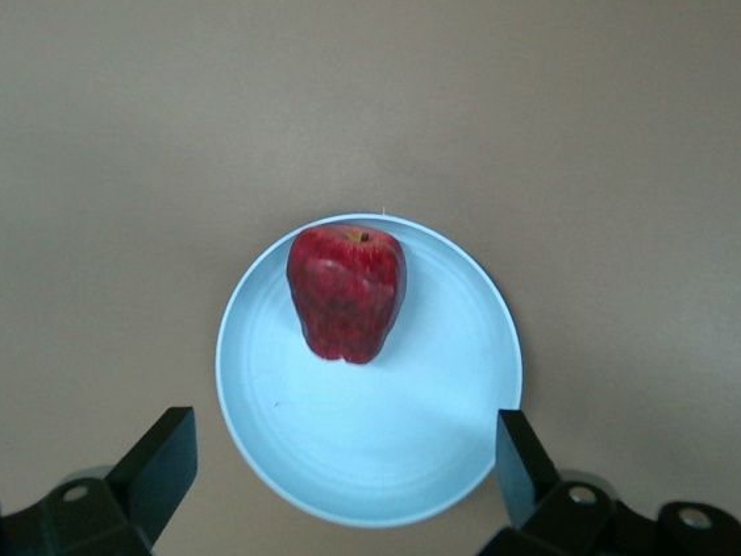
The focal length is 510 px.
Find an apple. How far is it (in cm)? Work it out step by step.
Position in the image: (345, 269)
Edge pixels: (339, 359), (350, 224)
Apparent size = √((350 - 339)² + (359 - 224)²) = 135 px
Physical size ≈ 7.8 cm
Distance from the camera = focal length · physical size / apparent size = 510 · 7.8 / 135 = 29.5 cm
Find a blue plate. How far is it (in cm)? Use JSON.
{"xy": [381, 443], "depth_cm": 34.2}
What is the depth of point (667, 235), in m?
0.32
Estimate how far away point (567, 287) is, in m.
0.33
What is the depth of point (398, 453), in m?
0.34
